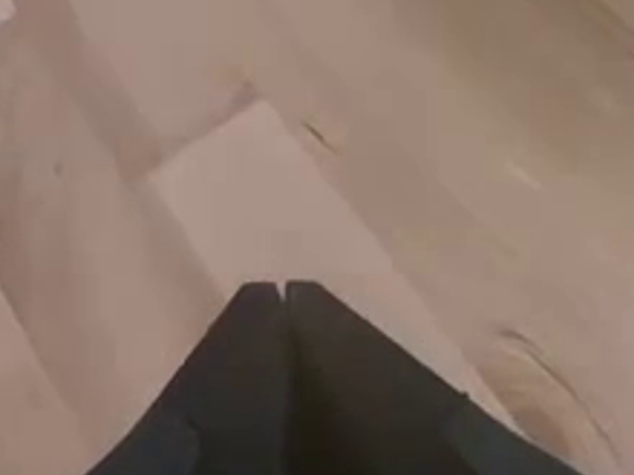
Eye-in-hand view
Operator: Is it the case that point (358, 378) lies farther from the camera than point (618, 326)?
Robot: No.
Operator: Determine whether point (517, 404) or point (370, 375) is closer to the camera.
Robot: Point (370, 375).
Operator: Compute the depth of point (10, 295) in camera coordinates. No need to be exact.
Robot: 10 inches.
